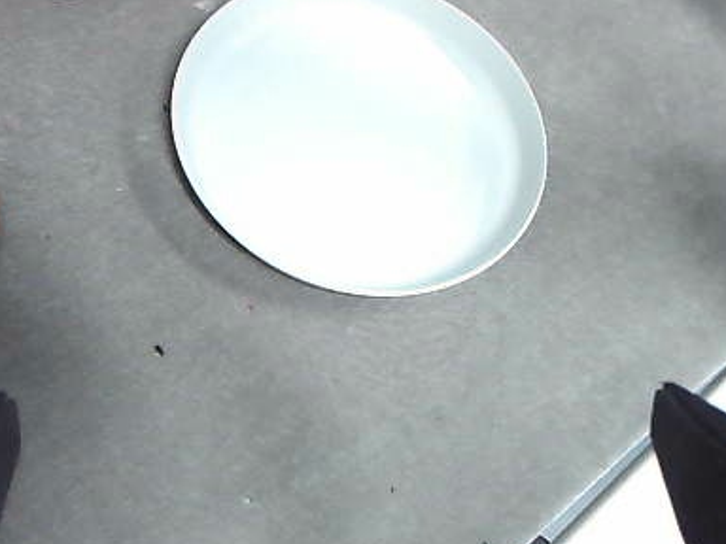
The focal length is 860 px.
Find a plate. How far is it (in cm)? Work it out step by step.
Pixel: (360, 140)
Endpoints: (188, 49), (530, 220)
Apparent span = sqrt((530 - 188)^2 + (220 - 49)^2) = 382 px
Real span: about 18.6 cm
Depth = focal length * real span / apparent span = 860 * 18.6 / 382 = 41.9 cm
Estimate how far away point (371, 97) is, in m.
0.441
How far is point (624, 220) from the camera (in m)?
0.441
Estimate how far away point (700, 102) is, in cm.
49.1
